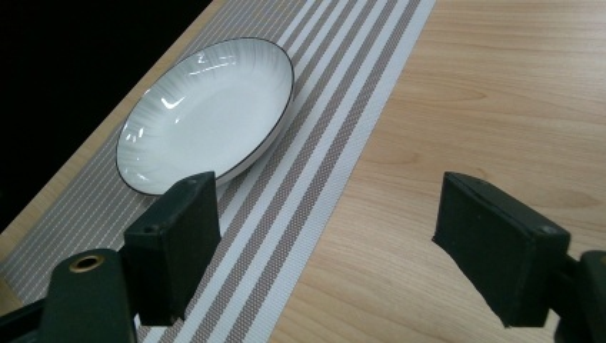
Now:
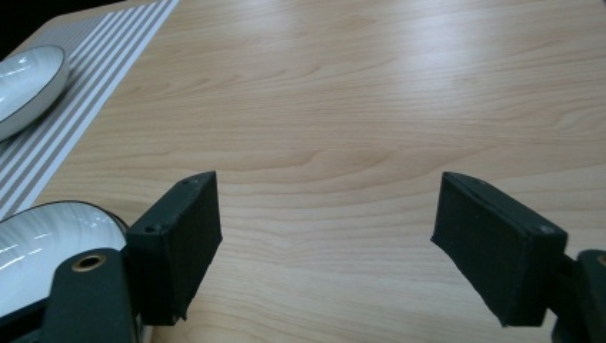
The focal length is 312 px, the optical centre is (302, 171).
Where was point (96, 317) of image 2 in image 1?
on the gripper
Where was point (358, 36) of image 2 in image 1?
out of view
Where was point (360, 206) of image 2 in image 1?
out of view
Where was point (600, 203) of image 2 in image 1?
out of view
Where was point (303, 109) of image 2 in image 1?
out of view
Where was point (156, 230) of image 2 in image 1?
on the gripper
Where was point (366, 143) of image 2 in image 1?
out of view
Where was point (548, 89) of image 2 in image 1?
out of view
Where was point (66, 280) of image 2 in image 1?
on the gripper
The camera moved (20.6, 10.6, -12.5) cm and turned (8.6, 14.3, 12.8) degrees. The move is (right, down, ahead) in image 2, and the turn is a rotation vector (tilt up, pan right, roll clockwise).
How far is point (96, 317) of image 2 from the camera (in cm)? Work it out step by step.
Match in image 1: it moves with the camera, so can't triangulate
Depth ~ 4.9 cm
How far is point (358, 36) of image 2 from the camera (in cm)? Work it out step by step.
Match in image 1: out of view, so can't triangulate
Depth ~ 28.9 cm
